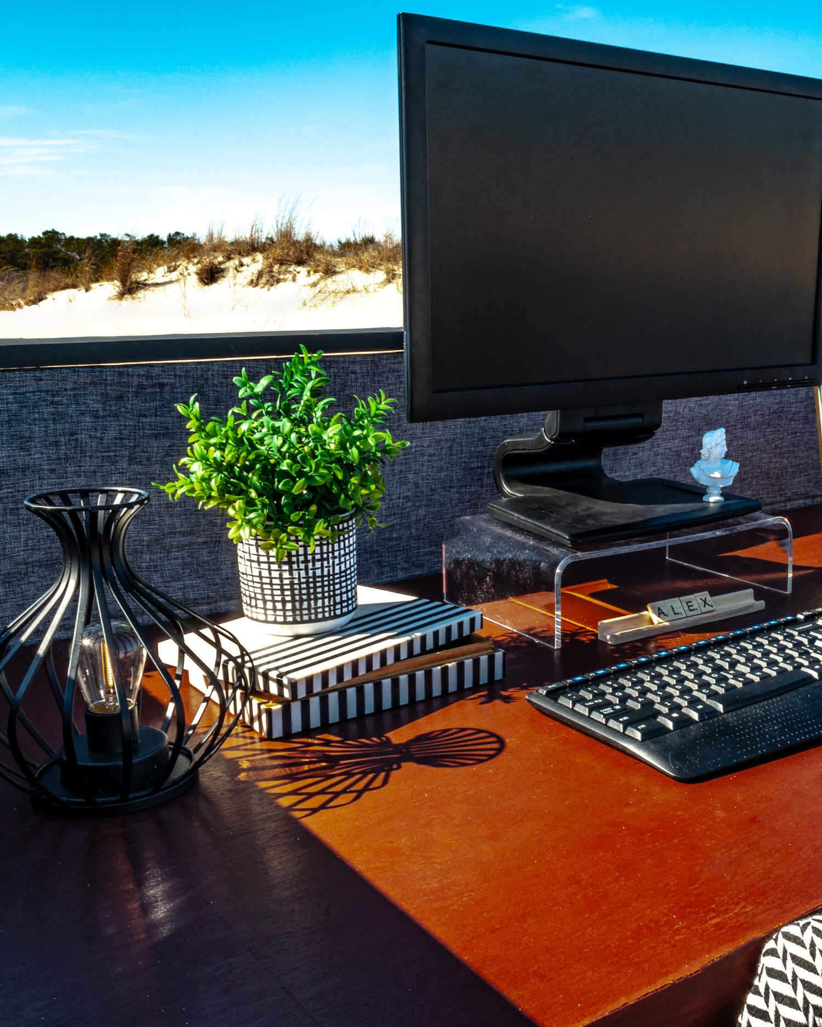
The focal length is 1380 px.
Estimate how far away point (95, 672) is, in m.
1.04
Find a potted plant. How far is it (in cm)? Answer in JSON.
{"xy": [292, 490], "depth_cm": 116.4}
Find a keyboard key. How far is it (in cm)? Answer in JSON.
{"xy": [760, 690], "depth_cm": 112.5}
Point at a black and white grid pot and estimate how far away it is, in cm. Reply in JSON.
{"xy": [301, 584], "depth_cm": 119.1}
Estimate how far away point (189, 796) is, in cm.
103.1
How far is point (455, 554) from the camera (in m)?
1.43
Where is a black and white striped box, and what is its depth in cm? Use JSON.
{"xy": [344, 647], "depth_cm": 116.9}
